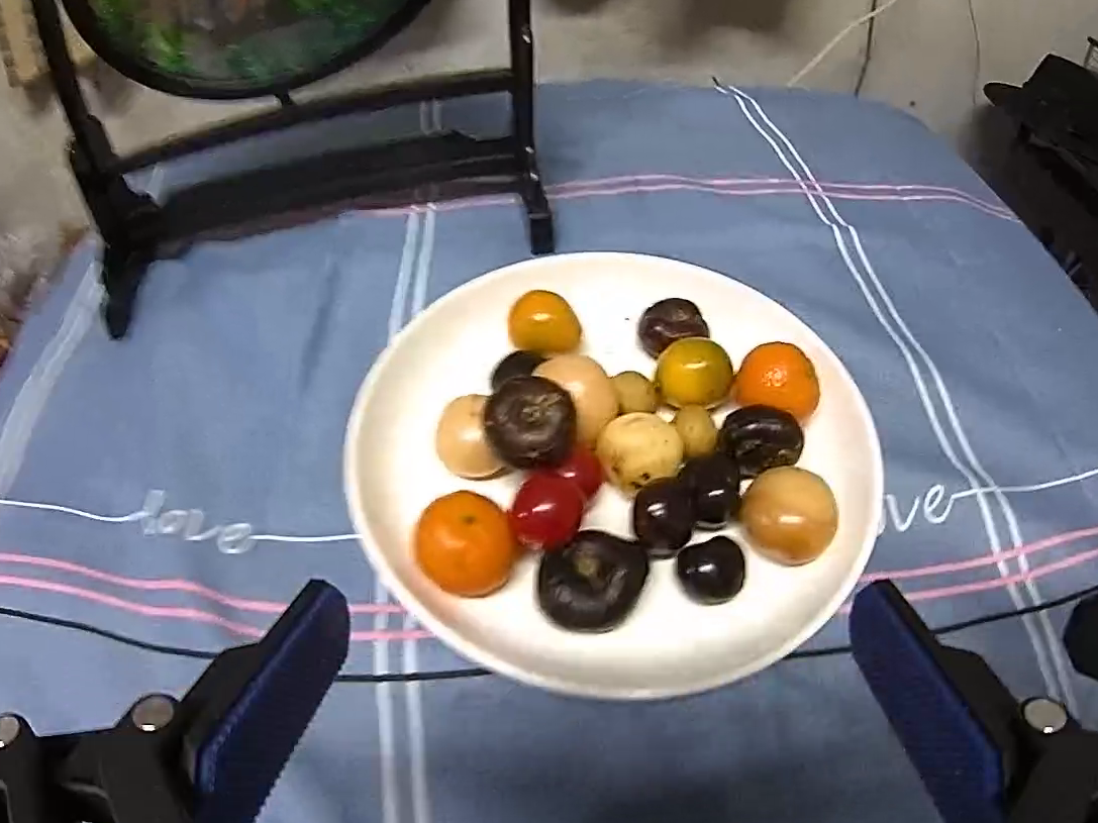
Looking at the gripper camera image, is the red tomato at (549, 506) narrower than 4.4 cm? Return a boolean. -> true
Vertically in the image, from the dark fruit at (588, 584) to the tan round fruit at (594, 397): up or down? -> up
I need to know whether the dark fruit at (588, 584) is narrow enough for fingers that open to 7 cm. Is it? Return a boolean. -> true
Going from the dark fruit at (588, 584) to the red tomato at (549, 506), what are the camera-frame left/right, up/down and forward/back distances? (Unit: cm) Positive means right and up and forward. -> (-1.6, 3.2, 0.1)
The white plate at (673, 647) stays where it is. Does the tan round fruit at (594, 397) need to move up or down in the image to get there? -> down
